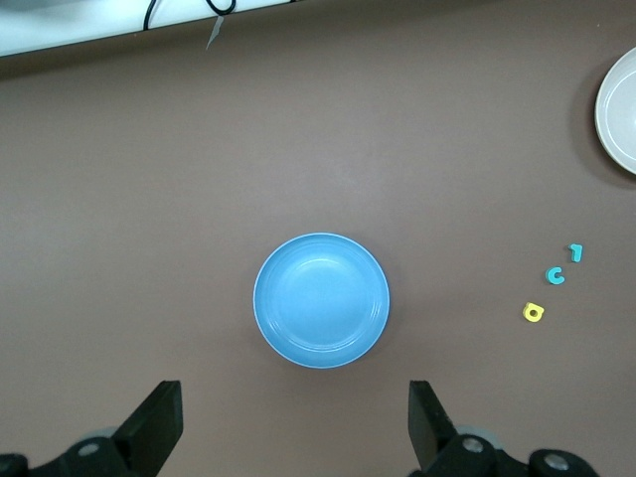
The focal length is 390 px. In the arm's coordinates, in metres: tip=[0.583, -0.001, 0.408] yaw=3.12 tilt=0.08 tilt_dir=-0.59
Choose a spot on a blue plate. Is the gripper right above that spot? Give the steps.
Blue plate: at (320, 300)
Going straight down, the gripper lands at: (332, 271)
Offset right in the image ≈ -0.019 m
Offset up in the image ≈ -0.042 m
Image right, in the arm's axes = (cos(yaw), sin(yaw)) = (cos(3.12), sin(3.12)) = (-1.000, 0.022)
Image up, in the arm's axes = (-sin(yaw), cos(yaw)) = (-0.022, -1.000)
Move = offset right × image right + offset up × image up = -0.019 × (-1.000, 0.022) + (-0.042) × (-0.022, -1.000) = (0.020, 0.042) m
New position = tip + move = (0.583, -0.001) + (0.020, 0.042) = (0.603, 0.041) m
Distance to move = √(0.020² + 0.042²) = 0.047 m
Lined up (within 0.02 m)? 0.047 ≥ 0.02, so no
